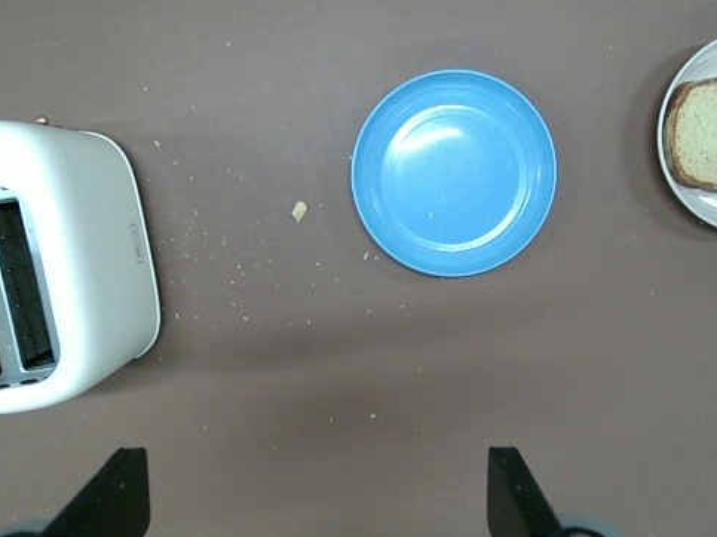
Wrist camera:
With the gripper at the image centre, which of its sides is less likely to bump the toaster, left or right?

right

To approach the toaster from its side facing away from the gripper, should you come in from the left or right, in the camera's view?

left

